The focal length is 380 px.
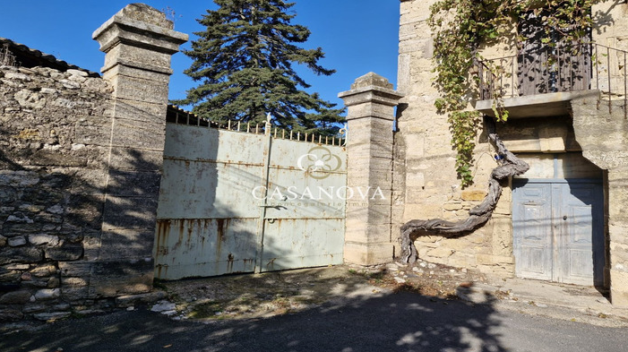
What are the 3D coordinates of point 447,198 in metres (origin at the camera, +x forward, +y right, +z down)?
(6.24, 2.20, 0.37)

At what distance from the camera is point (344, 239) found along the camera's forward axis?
6.36 metres

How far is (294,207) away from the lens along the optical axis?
5.83 meters

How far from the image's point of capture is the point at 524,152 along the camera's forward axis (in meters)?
5.92

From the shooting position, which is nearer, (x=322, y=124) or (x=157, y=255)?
(x=157, y=255)

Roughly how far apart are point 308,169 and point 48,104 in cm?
343

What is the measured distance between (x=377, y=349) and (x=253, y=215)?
2.72m

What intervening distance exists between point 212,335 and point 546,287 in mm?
4662

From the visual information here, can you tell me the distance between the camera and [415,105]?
6596mm

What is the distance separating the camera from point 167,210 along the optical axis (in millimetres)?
4721

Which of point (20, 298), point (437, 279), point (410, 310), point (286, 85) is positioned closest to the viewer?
point (20, 298)

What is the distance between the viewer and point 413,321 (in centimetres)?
402

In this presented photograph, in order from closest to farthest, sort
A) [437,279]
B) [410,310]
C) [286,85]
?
[410,310] → [437,279] → [286,85]

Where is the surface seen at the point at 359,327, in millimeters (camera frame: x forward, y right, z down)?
(3801, 456, 1514)

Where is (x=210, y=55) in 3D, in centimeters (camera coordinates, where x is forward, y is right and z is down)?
(1771, -480, -563)

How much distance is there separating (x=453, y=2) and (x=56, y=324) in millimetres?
6818

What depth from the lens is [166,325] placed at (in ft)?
11.9

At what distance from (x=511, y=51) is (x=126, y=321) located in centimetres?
639

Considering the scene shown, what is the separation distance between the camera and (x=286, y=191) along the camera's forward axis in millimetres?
5756

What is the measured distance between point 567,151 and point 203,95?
14859 mm

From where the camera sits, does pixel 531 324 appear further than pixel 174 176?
No

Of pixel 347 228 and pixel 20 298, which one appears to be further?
pixel 347 228

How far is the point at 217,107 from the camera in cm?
1667
